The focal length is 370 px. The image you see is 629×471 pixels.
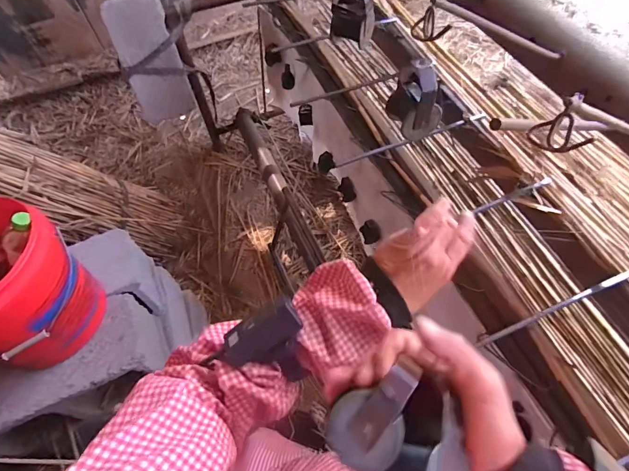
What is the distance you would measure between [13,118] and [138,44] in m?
1.418

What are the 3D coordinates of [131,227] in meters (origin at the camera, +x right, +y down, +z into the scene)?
(-0.652, -0.030, 1.307)

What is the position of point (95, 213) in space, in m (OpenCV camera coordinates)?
(-0.707, -0.072, 1.189)

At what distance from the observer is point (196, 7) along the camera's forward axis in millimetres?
1355

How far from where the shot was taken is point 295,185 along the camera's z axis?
68.98 inches

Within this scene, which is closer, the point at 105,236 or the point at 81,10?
the point at 105,236

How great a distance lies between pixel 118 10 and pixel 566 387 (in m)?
1.594

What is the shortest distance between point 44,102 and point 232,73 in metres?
1.114

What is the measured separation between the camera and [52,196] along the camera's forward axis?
107.1cm

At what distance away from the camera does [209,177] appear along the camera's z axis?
1.763 m

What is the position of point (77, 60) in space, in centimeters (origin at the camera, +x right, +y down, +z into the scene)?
(-138.9, -102.7, 214.7)

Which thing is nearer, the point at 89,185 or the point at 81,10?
the point at 89,185

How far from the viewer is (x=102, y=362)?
0.797 m

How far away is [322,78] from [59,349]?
925 millimetres

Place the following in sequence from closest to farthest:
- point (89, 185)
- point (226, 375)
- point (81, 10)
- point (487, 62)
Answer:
point (226, 375)
point (89, 185)
point (81, 10)
point (487, 62)

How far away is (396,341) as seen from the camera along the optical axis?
0.872 ft

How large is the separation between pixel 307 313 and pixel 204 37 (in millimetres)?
2501

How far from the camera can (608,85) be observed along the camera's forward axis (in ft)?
1.516

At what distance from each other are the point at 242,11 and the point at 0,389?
7.671 ft

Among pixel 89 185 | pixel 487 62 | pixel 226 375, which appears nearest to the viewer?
pixel 226 375

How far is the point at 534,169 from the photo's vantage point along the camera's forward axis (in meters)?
0.593

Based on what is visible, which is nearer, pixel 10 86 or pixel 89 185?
pixel 89 185

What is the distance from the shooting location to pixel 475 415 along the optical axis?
23.5cm
